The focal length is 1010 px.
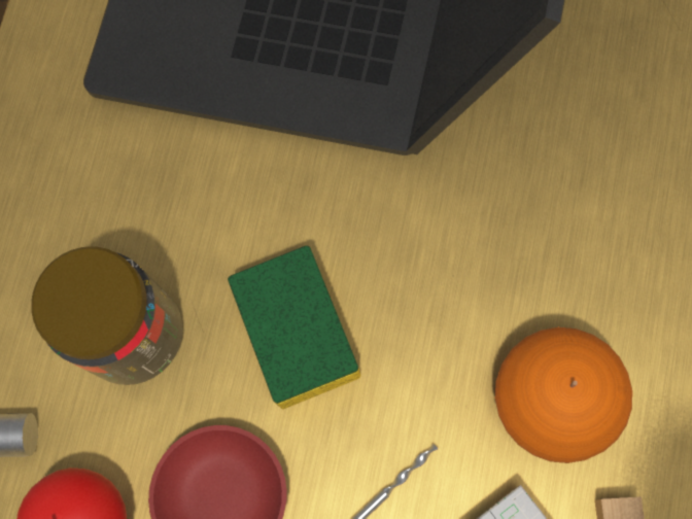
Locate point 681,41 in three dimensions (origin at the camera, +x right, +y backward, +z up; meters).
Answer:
(0.230, -0.695, 0.150)

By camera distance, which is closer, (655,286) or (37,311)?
(37,311)

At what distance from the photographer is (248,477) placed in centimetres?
63.2

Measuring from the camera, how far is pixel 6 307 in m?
0.676

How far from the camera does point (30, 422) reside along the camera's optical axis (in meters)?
0.639

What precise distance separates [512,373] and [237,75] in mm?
281

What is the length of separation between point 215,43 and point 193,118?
55 mm

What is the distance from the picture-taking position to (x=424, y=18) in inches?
27.53

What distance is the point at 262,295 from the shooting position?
63.0cm

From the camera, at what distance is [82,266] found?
0.575 metres

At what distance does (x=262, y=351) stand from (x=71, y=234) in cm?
16.7

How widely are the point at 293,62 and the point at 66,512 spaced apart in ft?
1.076

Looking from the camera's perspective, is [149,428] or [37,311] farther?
[149,428]

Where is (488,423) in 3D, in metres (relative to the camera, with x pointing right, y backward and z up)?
(0.090, -0.635, -0.103)

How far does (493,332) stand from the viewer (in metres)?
0.650

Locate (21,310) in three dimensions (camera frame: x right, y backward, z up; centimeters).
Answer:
(-21.7, -67.5, -3.4)

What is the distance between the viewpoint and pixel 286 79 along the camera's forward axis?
694 mm

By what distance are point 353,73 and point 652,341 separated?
10.42 inches

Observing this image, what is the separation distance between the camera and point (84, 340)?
0.564m

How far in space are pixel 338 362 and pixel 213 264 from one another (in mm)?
118
